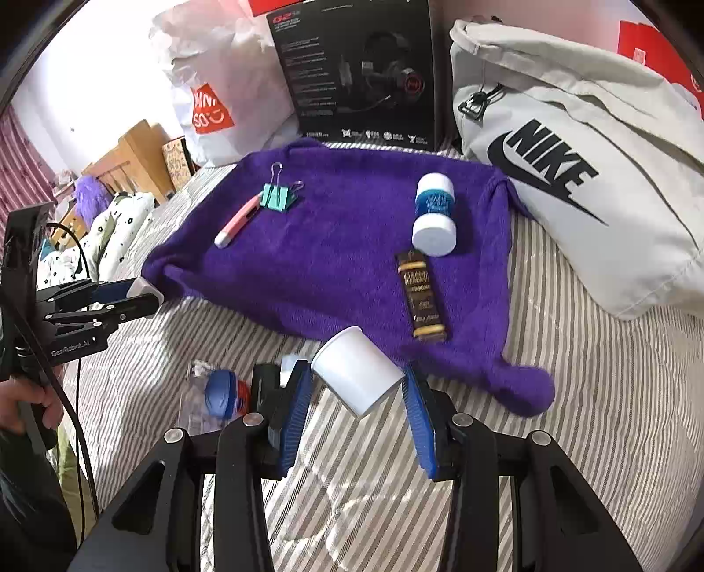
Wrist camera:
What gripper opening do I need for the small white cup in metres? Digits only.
0.032
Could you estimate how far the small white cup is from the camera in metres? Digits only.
0.104
